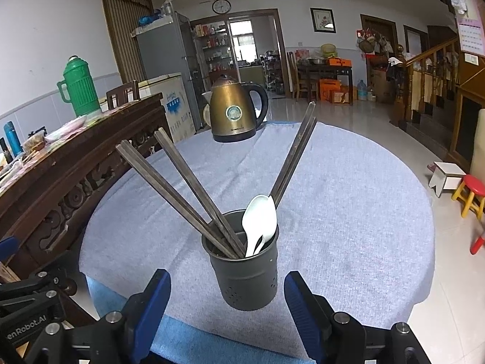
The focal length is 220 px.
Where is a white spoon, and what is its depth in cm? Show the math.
Pixel: (260, 222)
Edge pixels: (242, 227), (277, 223)
Apparent size = √((277 - 242)² + (227 - 223)²) = 35 px
Physical size ≈ 3.7 cm
Depth = focal length · physical size / apparent size = 220 · 3.7 / 35 = 23.3 cm
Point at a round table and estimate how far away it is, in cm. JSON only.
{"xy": [349, 213], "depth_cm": 35.7}
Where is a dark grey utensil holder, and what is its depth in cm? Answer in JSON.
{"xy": [246, 271], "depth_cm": 21.1}
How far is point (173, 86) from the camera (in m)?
2.05
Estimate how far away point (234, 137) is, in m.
0.70
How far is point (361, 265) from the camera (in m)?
0.27
